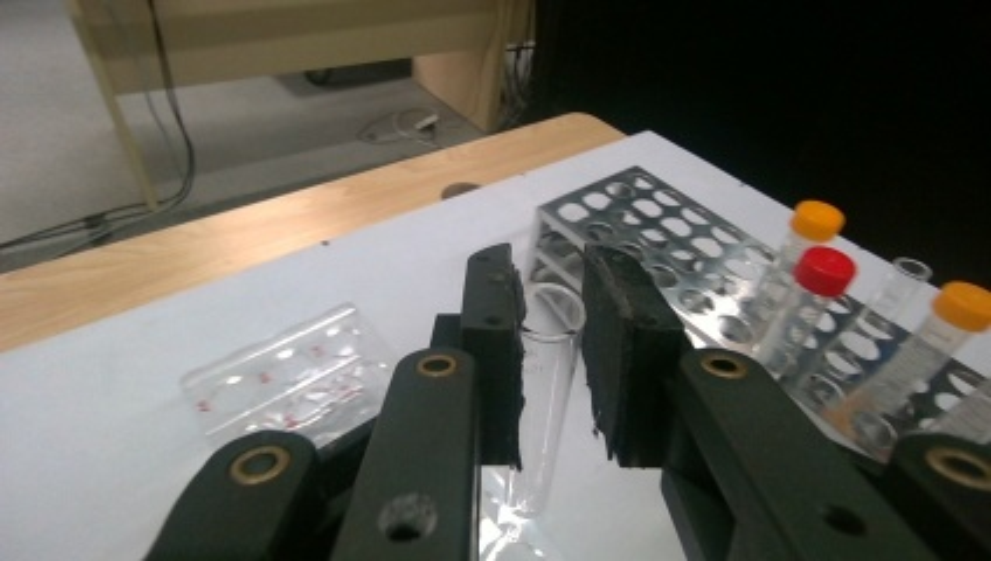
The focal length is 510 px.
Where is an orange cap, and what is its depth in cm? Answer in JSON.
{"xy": [816, 218], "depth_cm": 24.4}
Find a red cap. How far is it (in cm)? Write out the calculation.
Location: (823, 269)
Opposite edges: (814, 293), (834, 251)
Size in the image = √((834 - 814)² + (293 - 251)²) = 47 px
Real size ≈ 1.9 cm
Distance from the camera = focal length × real size / size in the image = 510 × 1.9 / 47 = 20.6 cm
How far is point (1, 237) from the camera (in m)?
1.286
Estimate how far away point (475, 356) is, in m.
0.081
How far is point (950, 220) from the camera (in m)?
0.822
